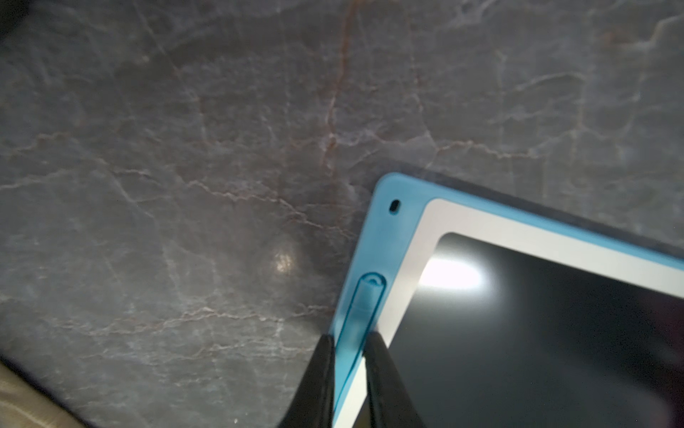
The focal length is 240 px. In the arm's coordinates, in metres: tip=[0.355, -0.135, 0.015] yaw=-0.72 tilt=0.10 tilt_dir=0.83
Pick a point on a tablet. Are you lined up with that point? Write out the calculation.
Tablet: at (526, 314)
Spot straight below the gripper: (343, 346)
Gap right in the image ≈ 0.066 m
Gap up in the image ≈ 0.017 m
Image right, in the arm's axes = (cos(yaw), sin(yaw)) = (cos(-0.72), sin(-0.72)) = (0.752, -0.659)
Image up, in the arm's axes = (-sin(yaw), cos(yaw)) = (0.659, 0.752)
Move = gap right · image right + gap up · image up = 0.066 · (0.752, -0.659) + 0.017 · (0.659, 0.752) = (0.061, -0.031) m
Goal = tip + move = (0.355, -0.135) + (0.061, -0.031) = (0.416, -0.166) m
Distance to move = √(0.061² + (-0.031)²) = 0.068 m
Lined up (within 0.02 m)? 0.068 ≥ 0.02, so no
